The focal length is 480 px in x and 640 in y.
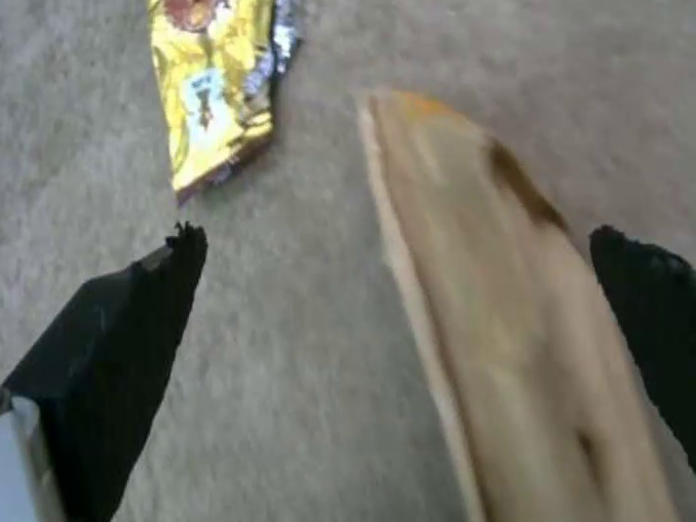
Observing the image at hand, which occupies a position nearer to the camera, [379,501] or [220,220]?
[379,501]

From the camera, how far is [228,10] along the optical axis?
235 millimetres

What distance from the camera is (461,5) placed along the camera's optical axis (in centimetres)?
19.9

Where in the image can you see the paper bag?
(518, 350)

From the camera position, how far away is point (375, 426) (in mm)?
190

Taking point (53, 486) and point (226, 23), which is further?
point (226, 23)

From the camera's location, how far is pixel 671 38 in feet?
0.55

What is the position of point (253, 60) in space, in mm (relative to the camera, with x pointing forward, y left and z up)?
(226, 45, 72)

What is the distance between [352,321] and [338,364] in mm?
14

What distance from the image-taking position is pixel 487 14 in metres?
0.19

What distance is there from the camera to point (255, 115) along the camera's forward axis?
0.22 meters

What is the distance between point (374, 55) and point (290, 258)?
78 millimetres

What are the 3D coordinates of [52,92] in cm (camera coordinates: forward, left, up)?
(28.8, 17.8, 7.6)

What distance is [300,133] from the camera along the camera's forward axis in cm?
22.0

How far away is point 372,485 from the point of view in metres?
0.19

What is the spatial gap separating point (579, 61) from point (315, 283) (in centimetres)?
12.5

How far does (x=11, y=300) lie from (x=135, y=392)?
24.5cm

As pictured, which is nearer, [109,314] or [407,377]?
[109,314]
